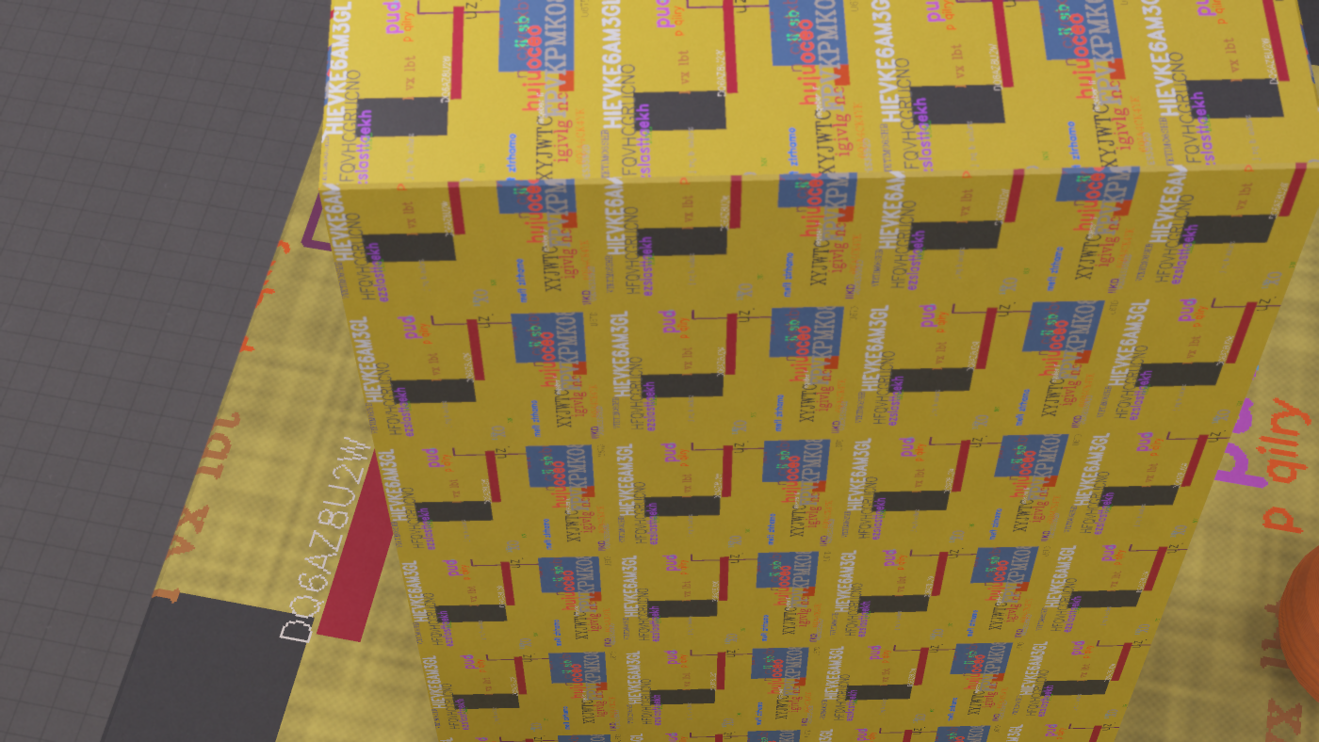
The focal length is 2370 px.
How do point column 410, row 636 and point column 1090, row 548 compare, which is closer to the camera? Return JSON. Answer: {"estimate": "point column 1090, row 548"}
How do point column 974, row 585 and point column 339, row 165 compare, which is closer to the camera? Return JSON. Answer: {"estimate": "point column 339, row 165"}
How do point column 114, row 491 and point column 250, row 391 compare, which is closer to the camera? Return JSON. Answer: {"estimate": "point column 250, row 391"}
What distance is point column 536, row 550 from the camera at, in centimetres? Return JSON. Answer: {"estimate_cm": 57.4}
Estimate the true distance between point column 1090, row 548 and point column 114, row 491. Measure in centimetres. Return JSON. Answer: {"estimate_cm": 96.9}
